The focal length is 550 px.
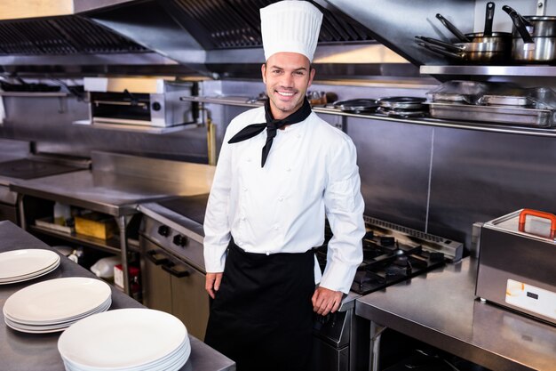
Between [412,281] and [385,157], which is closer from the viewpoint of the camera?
[412,281]

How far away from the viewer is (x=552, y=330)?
1679 millimetres

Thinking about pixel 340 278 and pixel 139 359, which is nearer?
pixel 139 359

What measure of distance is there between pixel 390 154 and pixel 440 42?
2.84 ft

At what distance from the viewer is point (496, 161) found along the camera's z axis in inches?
88.7

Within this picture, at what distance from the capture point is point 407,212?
2.65 m

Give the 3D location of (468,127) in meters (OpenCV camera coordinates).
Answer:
(0.62, -0.19, 1.81)

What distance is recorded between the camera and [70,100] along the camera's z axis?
459 cm

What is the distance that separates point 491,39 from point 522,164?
572 mm

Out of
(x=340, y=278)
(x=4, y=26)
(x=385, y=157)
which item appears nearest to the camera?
(x=340, y=278)

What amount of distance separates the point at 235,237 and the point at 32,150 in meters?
3.53

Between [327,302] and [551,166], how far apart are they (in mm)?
998

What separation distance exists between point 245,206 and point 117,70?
260 cm

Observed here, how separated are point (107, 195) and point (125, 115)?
634mm

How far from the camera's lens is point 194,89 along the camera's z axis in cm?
359

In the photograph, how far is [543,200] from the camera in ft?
6.95

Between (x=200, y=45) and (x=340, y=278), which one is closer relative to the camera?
(x=340, y=278)

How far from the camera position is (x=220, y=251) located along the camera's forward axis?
2199 mm

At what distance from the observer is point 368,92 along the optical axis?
267cm

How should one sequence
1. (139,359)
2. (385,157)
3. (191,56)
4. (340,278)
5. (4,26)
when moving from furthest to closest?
(4,26), (191,56), (385,157), (340,278), (139,359)

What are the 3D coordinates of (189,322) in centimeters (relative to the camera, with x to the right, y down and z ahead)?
(-45, 69, 280)

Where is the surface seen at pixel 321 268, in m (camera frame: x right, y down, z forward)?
(0.17, 0.33, 2.20)

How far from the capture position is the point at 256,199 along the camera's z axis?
6.52ft
